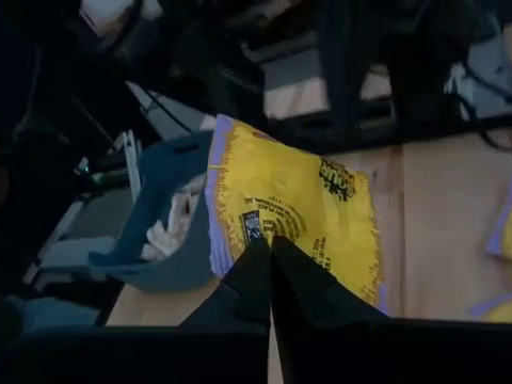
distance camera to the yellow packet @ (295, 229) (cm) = 11.1
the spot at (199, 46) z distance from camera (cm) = 17.6
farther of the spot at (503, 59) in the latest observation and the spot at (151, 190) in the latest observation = spot at (151, 190) in the latest observation
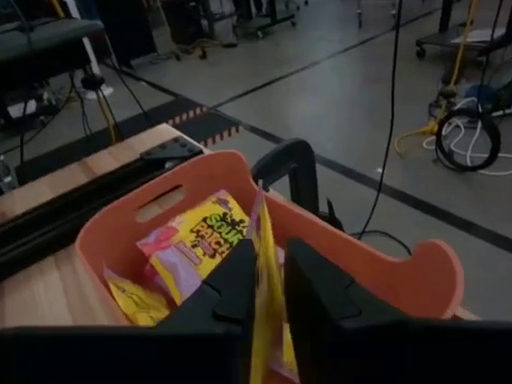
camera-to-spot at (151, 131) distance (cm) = 53.2
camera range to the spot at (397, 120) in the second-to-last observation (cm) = 39.5
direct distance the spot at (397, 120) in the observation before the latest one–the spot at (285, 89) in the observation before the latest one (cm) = 24.2
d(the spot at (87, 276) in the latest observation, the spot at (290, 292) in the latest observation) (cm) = 27.3
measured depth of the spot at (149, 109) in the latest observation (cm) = 299.4
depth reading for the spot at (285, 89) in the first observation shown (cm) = 59.1
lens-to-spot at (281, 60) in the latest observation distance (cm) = 344.1
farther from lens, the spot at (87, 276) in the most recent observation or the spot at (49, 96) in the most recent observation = spot at (49, 96) in the most recent observation
